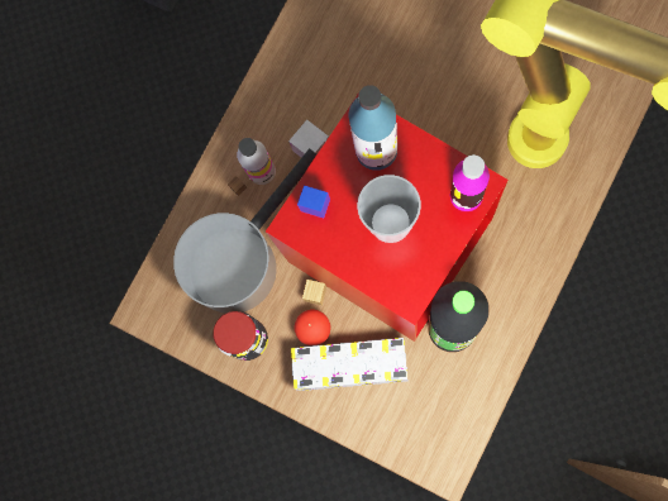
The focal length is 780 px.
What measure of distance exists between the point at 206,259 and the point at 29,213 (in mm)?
1320

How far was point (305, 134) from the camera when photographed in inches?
57.46

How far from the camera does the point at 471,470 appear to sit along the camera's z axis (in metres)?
1.35

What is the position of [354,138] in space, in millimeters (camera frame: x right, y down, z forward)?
(31, -163, 1146)

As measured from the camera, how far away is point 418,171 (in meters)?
1.23

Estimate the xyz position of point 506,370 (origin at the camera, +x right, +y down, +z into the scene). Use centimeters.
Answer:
(31.0, 21.4, 138.1)

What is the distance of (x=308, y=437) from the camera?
2.31m

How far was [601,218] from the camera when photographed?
237.3 cm

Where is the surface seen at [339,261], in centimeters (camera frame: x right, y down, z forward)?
(0.9, 1.7, 121.4)

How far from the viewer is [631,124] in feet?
4.78

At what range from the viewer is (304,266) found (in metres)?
1.36

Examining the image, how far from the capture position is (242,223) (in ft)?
4.69

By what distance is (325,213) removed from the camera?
1.23 metres

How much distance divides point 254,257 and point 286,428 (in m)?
1.00

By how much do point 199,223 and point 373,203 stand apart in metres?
0.37

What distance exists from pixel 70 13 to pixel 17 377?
1.23 metres

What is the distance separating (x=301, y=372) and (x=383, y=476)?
41.13 inches
